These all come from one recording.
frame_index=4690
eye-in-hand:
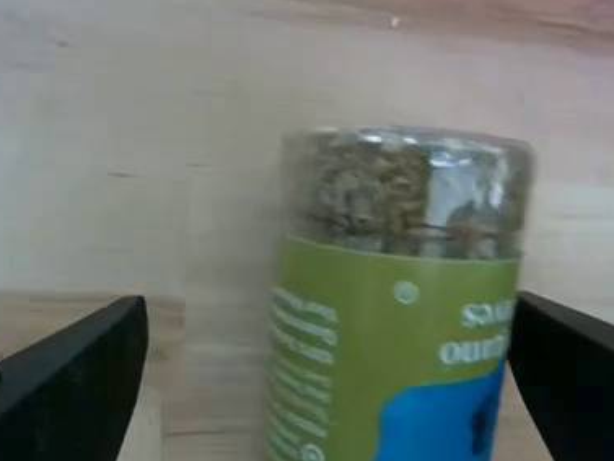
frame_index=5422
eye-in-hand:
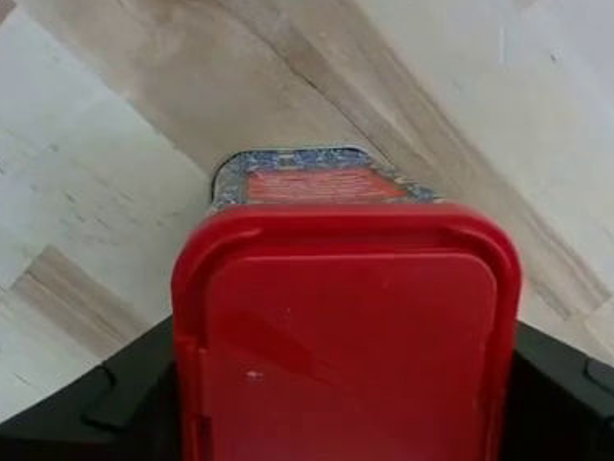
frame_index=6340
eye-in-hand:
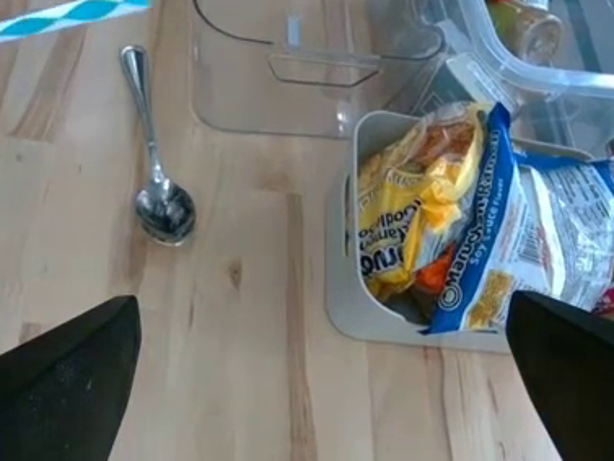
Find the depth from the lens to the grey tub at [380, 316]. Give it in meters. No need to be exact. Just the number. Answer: 0.32
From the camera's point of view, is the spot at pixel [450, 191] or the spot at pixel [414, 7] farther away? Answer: spot at pixel [414, 7]
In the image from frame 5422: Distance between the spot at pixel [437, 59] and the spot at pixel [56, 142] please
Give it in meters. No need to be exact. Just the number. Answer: 0.10
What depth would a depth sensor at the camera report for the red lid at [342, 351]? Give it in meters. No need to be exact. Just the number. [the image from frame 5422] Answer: 0.07
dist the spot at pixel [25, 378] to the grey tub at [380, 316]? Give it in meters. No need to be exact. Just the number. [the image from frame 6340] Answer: 0.26
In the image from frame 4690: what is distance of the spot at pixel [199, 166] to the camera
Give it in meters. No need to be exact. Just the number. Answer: 0.12
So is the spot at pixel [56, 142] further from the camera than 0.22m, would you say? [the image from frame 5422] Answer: no
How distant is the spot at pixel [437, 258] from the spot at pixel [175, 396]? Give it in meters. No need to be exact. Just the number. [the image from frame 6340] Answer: 0.18
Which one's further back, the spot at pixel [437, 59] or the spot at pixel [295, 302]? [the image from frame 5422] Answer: spot at pixel [437, 59]
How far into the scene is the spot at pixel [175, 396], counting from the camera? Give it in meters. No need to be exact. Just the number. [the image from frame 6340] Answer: 0.32
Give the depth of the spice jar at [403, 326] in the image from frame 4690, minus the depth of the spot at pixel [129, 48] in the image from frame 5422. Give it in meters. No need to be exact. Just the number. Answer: -0.05
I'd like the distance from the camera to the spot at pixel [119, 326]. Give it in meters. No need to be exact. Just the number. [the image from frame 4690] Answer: 0.09
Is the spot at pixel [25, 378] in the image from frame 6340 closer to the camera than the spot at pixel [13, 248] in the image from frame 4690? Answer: yes
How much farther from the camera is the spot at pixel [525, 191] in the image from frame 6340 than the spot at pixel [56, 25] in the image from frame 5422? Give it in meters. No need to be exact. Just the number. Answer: 0.18
